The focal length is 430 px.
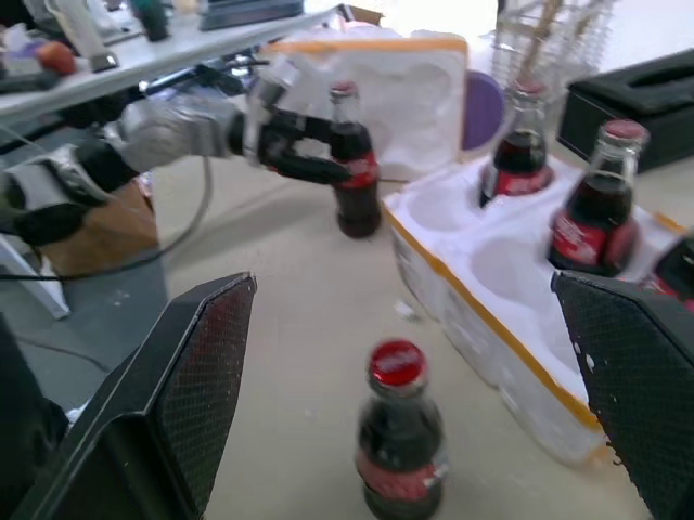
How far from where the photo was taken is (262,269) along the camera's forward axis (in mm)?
488

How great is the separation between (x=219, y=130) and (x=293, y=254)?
0.16 m

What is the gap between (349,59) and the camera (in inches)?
18.79

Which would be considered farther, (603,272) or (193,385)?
(603,272)

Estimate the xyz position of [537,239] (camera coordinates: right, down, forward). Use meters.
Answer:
(0.157, -0.016, 0.344)

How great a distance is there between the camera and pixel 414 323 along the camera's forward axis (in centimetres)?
40.4

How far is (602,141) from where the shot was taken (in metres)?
0.28

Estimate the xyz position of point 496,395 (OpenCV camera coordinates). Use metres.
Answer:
(0.123, 0.110, 0.342)

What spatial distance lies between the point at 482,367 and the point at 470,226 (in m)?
0.12

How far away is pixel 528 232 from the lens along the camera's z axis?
34.7 cm

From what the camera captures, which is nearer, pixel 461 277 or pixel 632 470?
pixel 632 470

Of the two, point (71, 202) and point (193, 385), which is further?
point (71, 202)

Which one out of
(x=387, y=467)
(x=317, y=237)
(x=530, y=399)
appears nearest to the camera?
(x=387, y=467)

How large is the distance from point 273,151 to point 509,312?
0.910ft

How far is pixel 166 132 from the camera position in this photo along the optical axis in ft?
1.45

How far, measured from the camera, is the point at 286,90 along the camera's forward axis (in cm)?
42.4

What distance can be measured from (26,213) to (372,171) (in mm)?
359

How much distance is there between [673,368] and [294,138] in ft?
1.40

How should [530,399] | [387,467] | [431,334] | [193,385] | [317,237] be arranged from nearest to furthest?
[193,385] → [387,467] → [530,399] → [431,334] → [317,237]

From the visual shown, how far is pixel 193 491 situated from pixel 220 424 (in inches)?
0.54

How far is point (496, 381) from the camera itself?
1.079 feet

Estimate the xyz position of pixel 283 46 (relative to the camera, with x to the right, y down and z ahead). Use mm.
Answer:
(-64, -232, 463)

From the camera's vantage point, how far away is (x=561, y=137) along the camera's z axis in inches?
24.32
